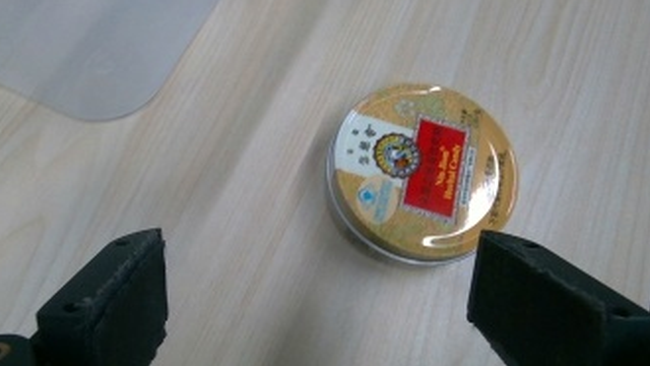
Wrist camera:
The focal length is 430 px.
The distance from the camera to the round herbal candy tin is 15.6 cm.
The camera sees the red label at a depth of 15.4 cm.
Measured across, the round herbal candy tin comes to 7.0 cm.
